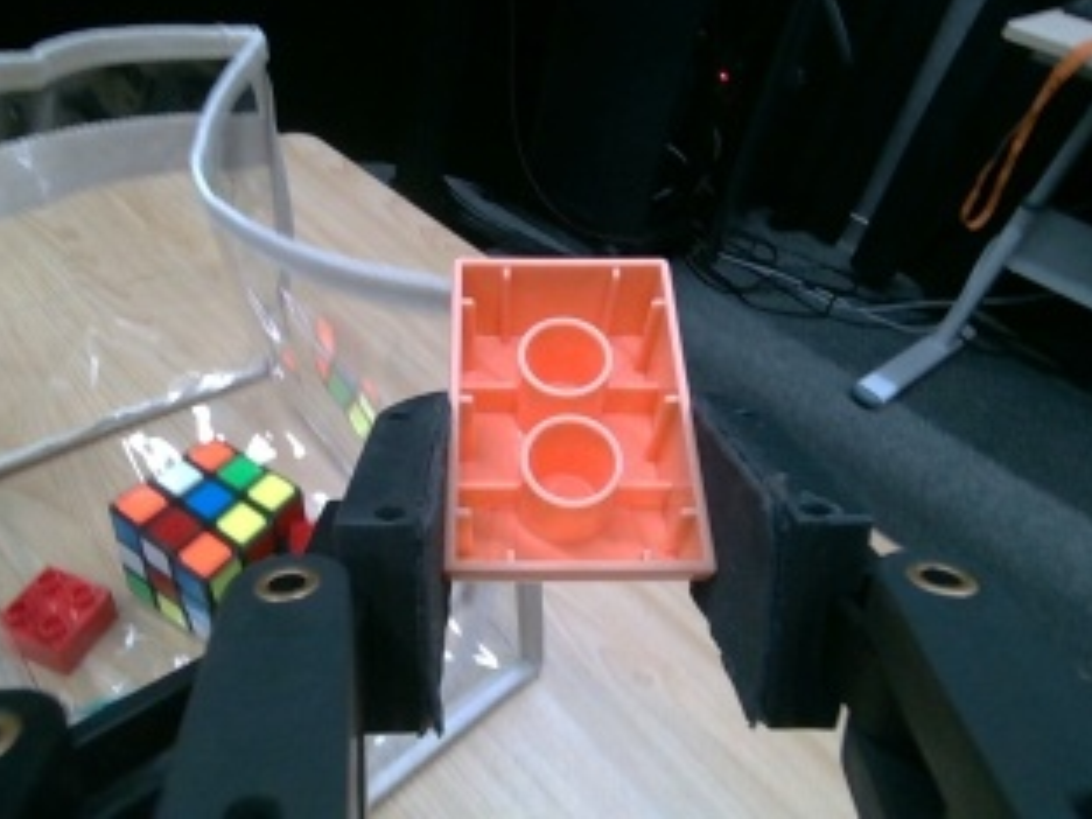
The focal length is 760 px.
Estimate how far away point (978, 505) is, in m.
1.46
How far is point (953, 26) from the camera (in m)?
1.81
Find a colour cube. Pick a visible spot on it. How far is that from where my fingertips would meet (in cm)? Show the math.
Where the fingertips would meet: pixel (563, 443), depth: about 11.2 cm
Colour cube: pixel (211, 516), depth: about 30.5 cm
Ahead = object depth - fingertip depth = 30.5 - 11.2 = 19.3 cm
Right of the fingertips: about -12.5 cm
Down from the fingertips: about 4.0 cm
Distance = sqrt(ahead^2 + right^2 + down^2) = sqrt(19.3^2 + (-12.5)^2 + 4.0^2) = 23.3 cm
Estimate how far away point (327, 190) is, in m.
0.64
